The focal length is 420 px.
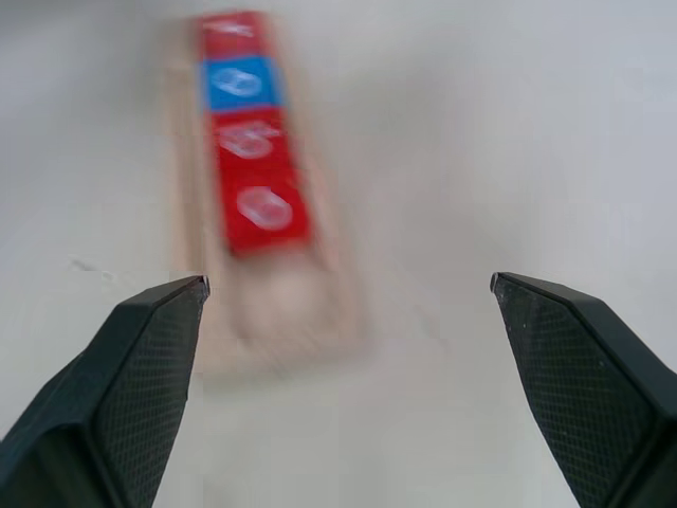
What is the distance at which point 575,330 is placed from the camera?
0.07 metres

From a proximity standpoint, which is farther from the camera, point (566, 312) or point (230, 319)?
point (230, 319)

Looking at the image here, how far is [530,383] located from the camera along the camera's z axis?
88mm

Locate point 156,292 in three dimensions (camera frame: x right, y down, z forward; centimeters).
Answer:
(-3.6, 0.8, 8.5)

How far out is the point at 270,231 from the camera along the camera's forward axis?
143mm

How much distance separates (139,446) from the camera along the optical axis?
0.221 ft

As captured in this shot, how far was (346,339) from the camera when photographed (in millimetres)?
145

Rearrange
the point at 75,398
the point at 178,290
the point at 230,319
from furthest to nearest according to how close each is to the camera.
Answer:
the point at 230,319
the point at 178,290
the point at 75,398

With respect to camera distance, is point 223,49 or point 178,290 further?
point 223,49

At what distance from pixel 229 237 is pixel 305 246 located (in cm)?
3.0

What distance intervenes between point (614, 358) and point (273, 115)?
0.452 ft

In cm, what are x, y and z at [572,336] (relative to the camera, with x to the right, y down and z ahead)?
(4.1, 1.4, 7.2)

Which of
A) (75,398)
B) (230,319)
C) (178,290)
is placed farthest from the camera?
(230,319)

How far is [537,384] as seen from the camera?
8.4 cm

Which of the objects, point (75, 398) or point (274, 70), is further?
point (274, 70)

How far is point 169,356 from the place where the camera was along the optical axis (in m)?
0.08

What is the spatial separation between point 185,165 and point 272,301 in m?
0.07

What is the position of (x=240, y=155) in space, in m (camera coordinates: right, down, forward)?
(-0.034, -0.036, 0.153)

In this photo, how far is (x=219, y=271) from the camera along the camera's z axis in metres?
0.16

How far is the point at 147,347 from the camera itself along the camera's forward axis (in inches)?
2.71

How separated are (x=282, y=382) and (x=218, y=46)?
0.14 m

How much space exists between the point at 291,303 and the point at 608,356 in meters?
0.10

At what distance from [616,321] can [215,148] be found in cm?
13.5
